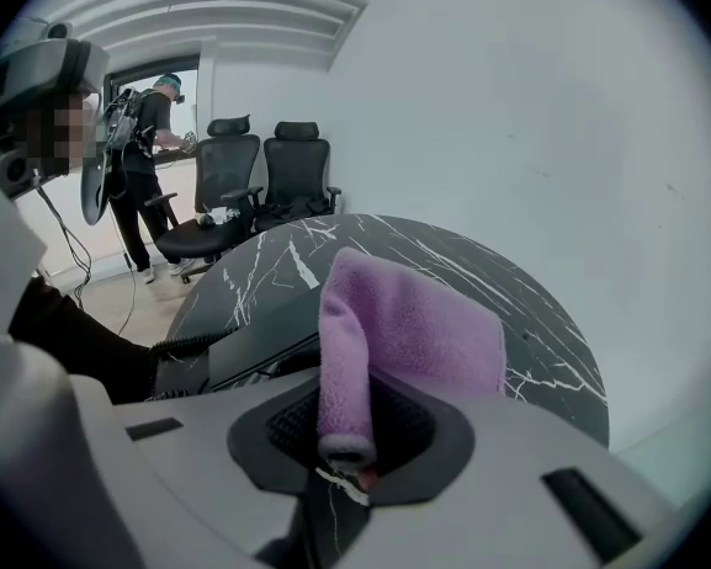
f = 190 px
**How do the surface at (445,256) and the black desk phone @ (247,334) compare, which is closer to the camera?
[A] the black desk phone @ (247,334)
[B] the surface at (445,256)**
[A]

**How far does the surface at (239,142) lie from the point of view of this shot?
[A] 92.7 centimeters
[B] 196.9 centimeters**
[A]

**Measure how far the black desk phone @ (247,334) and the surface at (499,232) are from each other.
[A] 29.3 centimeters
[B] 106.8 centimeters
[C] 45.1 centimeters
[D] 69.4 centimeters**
[D]

